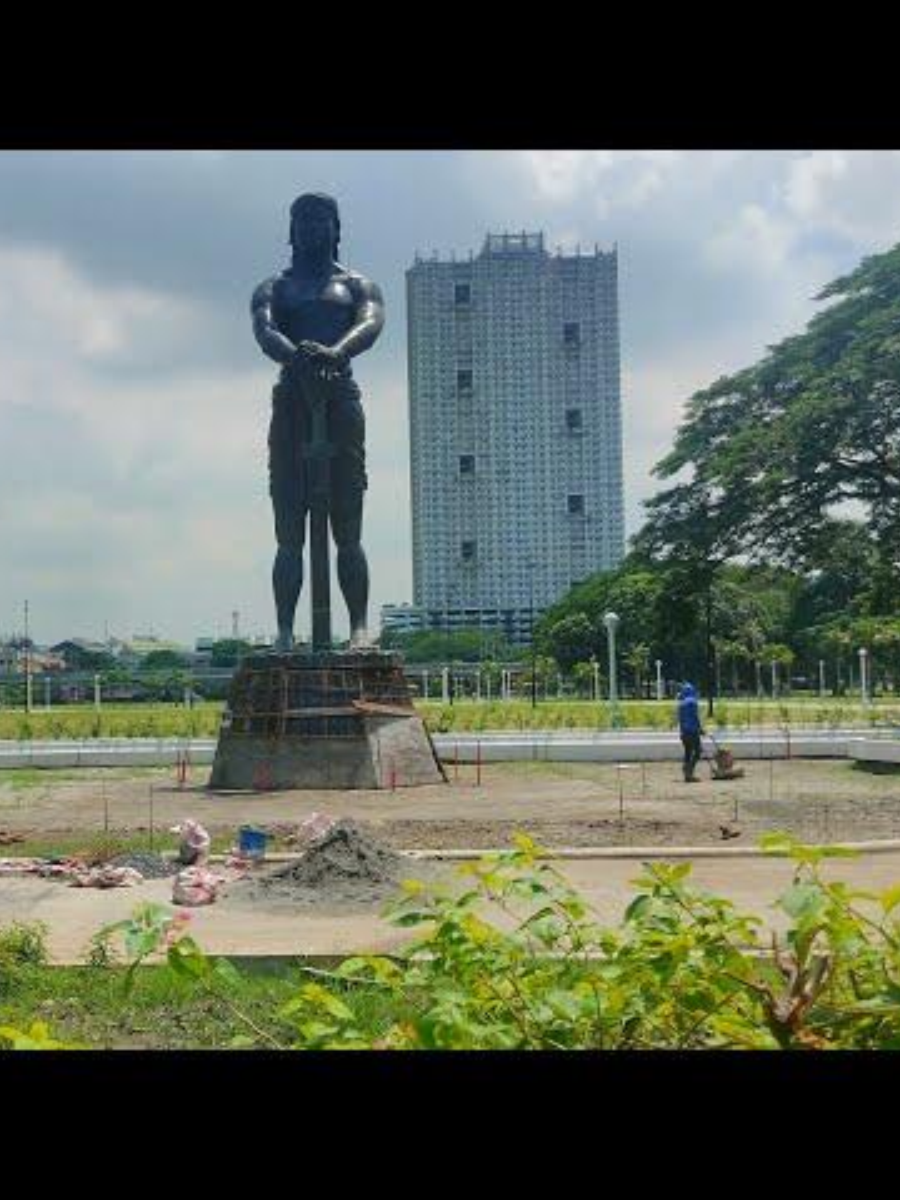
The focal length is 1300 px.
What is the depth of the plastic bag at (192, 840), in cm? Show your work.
Opposite edges: (192, 818), (192, 866)
Actual size ≈ 37.4 cm
Apparent size = 866 - 818 = 48 px
Distance from the camera = focal length · actual size / apparent size = 1300 · 37.4 / 48 = 1012.9 cm
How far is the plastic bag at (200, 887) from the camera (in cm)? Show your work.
Opposite edges: (171, 887), (223, 887)
Actual size ≈ 34.6 cm
Apparent size = 223 - 171 = 52 px
Distance from the camera = focal length · actual size / apparent size = 1300 · 34.6 / 52 = 865.0 cm
